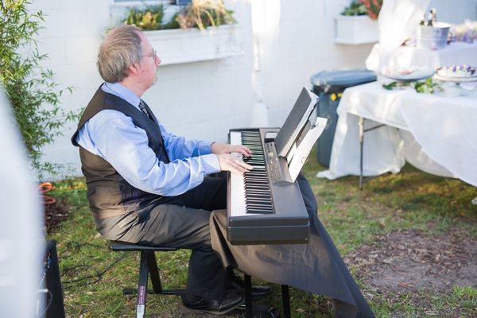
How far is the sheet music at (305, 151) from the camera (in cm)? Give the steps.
Edges: (325, 118), (291, 179)
Real size ~ 29.7 cm
Size in pixels = sqrt((325 - 291)**2 + (179 - 118)**2) = 70 px
Focal length ~ 560 px
Distance = focal length * real size / size in pixels = 560 * 29.7 / 70 = 237.6 cm
